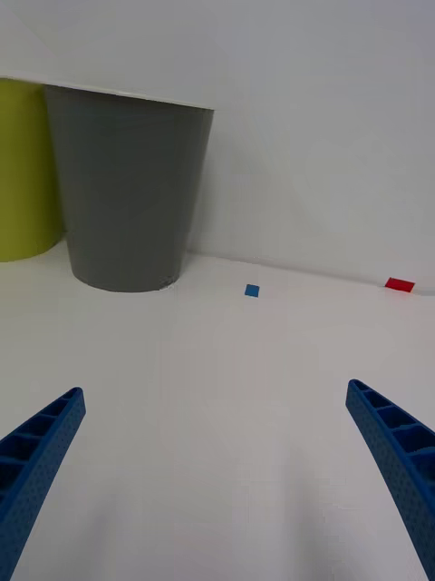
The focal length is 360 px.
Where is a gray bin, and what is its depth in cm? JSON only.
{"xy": [129, 188], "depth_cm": 39.1}
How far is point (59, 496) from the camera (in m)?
0.220
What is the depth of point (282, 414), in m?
0.310
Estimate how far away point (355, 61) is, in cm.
46.7
